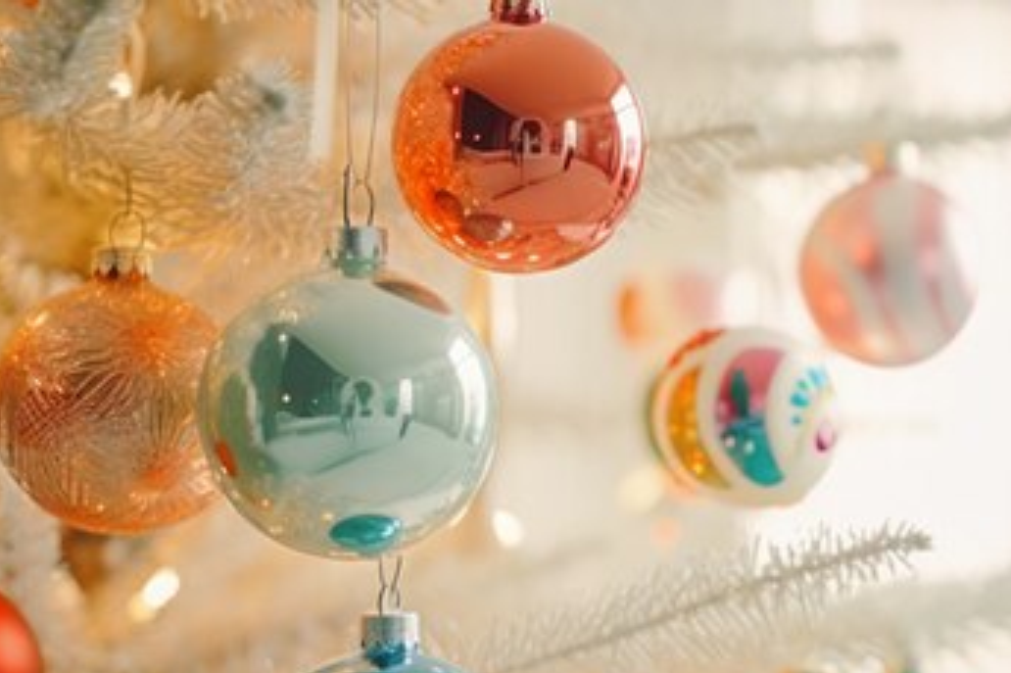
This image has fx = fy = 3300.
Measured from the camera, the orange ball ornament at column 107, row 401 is 800mm away.
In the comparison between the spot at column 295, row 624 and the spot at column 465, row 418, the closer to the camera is the spot at column 465, row 418.
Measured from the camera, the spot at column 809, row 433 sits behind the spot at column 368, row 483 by 187mm.
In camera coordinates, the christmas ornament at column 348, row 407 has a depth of 747mm.
